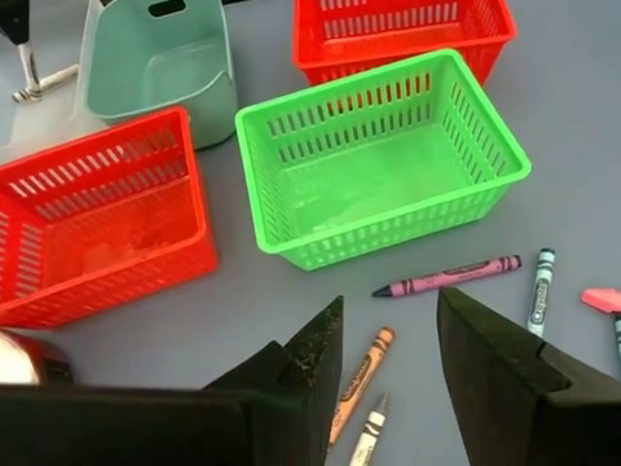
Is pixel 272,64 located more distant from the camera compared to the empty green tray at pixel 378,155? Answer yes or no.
yes
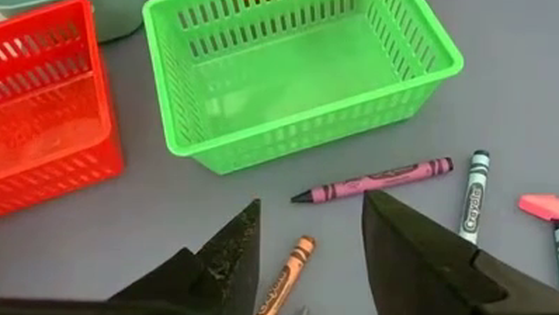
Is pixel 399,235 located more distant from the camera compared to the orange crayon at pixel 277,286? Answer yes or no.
no
